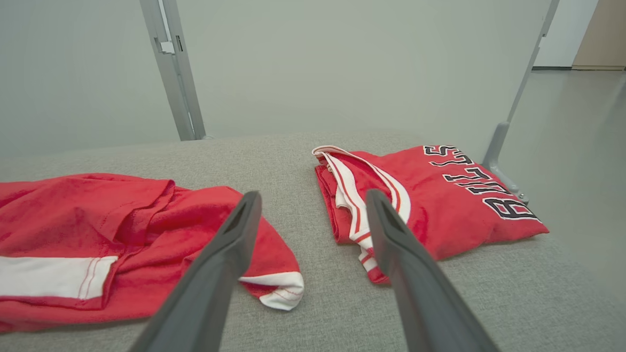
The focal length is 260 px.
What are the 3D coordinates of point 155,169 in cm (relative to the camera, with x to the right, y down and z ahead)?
(-21.0, -0.9, 34.0)

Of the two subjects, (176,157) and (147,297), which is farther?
(176,157)

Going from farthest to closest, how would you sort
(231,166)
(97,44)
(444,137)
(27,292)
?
(444,137) > (97,44) > (231,166) > (27,292)

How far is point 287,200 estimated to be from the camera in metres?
0.291

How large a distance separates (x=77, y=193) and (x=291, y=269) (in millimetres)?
214

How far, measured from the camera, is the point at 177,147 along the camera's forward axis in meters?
0.410

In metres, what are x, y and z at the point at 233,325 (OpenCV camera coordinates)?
(-0.056, 0.106, 0.180)

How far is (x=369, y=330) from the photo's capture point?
184 mm

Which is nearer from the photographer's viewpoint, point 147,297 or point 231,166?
point 147,297

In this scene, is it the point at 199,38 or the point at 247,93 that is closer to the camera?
the point at 199,38

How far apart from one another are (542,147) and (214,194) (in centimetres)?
223.3

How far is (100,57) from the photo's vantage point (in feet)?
1.919

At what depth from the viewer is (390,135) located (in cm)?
47.1

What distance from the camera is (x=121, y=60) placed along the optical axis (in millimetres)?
597

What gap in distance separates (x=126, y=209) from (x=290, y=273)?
0.150 meters

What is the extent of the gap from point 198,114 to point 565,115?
9.351 feet

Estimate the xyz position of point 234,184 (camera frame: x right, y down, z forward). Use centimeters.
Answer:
(-9.5, 1.1, 31.2)

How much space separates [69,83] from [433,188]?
2.724 ft

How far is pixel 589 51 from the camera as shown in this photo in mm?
2970

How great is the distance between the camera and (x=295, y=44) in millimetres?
650

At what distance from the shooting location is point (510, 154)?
1673 millimetres

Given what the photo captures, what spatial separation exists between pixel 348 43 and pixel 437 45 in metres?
0.245

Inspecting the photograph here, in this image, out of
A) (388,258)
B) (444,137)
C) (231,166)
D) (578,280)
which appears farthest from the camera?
(444,137)
